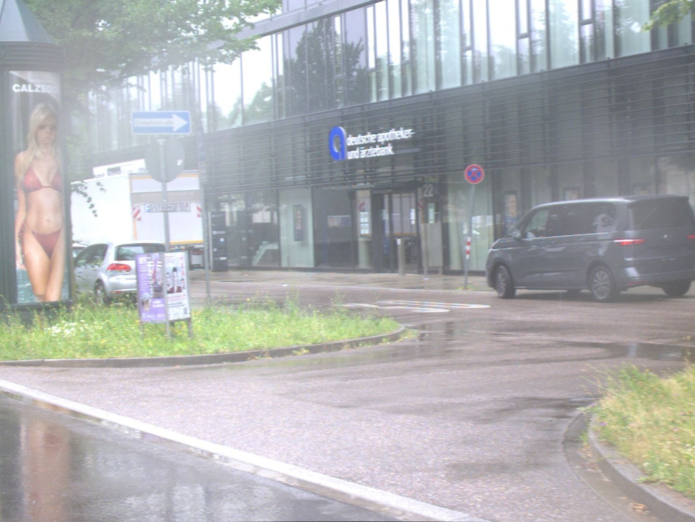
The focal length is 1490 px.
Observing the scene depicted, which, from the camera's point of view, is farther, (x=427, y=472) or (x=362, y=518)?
(x=427, y=472)

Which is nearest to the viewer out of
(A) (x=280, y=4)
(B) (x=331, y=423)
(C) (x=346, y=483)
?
(C) (x=346, y=483)

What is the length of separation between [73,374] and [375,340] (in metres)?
4.82

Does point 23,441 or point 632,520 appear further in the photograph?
point 23,441

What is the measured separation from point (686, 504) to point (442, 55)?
34.5 metres

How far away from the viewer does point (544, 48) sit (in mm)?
36920

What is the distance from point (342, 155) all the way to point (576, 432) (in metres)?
37.2

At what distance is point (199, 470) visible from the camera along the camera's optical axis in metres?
9.95

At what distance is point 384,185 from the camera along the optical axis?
43.9 meters

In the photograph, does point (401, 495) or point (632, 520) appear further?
point (401, 495)

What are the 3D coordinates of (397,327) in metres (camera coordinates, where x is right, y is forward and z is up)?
(0.71, 21.22, -0.94)

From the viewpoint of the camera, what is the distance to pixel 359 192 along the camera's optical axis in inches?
1883

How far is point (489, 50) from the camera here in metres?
39.2

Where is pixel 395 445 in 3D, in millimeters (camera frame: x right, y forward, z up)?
(349, 10762, -1323)

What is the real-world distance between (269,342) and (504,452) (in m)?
8.82

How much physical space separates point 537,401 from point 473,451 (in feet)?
9.39

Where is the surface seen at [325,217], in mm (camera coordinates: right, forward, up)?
(-805, 54624, 1598)

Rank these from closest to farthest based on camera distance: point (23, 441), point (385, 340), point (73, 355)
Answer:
point (73, 355) < point (385, 340) < point (23, 441)

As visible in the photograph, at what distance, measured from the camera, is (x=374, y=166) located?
44.0m

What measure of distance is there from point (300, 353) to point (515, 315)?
7.87 m

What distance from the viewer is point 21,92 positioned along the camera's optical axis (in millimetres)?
21945

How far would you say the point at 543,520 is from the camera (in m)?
7.82

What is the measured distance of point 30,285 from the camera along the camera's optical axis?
22015 mm
